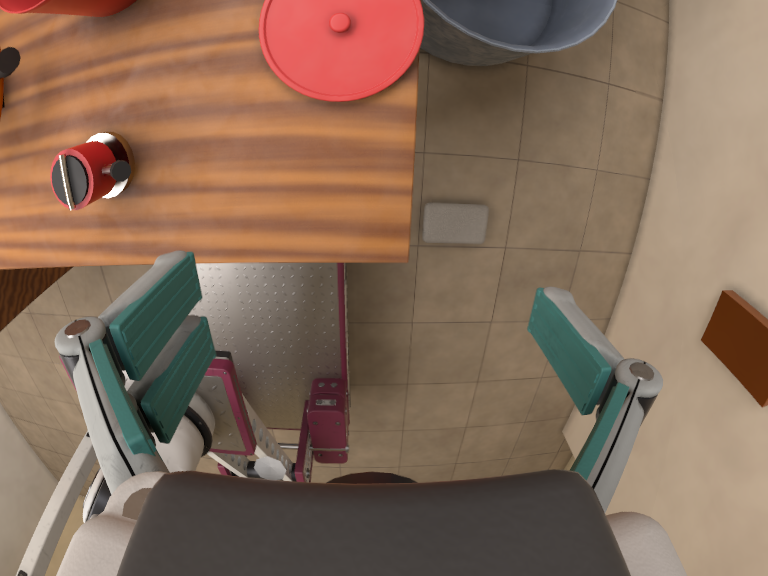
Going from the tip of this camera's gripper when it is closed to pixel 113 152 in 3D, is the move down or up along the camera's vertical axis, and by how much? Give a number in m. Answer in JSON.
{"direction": "up", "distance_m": 0.155}

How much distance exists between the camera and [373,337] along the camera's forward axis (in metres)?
1.480

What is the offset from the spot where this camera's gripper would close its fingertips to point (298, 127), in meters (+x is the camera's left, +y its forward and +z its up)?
(0.078, 0.211, 0.164)

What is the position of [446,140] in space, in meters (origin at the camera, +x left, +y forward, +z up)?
(-0.196, 1.127, 0.463)

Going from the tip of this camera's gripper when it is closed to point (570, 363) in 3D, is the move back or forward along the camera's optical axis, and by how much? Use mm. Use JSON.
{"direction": "back", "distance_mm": 28}

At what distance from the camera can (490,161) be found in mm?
1163

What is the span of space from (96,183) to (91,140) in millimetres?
81

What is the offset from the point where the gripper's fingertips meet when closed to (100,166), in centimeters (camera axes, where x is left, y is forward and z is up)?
(27.4, 15.8, 12.7)

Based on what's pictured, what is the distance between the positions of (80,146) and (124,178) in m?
0.072

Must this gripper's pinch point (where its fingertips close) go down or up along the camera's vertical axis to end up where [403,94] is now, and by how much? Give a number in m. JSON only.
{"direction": "up", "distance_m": 0.193}

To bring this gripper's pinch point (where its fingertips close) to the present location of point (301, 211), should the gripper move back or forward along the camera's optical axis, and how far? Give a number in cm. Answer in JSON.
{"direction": "forward", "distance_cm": 25.4}

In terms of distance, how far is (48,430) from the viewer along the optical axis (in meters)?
1.811

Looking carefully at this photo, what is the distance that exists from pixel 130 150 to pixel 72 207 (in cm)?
9.2

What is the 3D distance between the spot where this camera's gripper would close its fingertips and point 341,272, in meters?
0.949

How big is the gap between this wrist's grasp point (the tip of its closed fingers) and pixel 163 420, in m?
0.077

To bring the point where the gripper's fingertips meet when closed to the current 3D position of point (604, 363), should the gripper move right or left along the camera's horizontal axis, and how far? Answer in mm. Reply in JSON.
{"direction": "right", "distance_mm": 66}

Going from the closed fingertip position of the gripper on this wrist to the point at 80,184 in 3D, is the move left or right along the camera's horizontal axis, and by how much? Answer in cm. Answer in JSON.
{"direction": "left", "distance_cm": 28.8}

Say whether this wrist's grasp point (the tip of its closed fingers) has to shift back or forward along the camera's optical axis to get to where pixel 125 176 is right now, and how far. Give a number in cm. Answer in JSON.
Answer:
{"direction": "forward", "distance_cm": 15.5}

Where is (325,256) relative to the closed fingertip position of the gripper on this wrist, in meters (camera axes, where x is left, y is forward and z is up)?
(0.059, 0.280, 0.042)

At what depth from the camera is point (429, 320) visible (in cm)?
145.2
